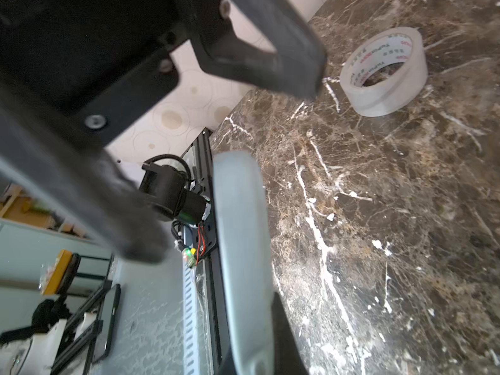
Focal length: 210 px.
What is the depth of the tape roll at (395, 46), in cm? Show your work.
True span ≈ 10.3 cm
Opposite edges: (368, 39), (405, 104)
Apparent span = √((405 - 368)² + (104 - 39)²) = 75 px
Distance from the camera = focal length × true span / apparent span = 210 × 10.3 / 75 = 28.8 cm
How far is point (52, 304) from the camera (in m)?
1.85
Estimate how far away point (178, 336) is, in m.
0.38
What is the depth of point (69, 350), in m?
0.66
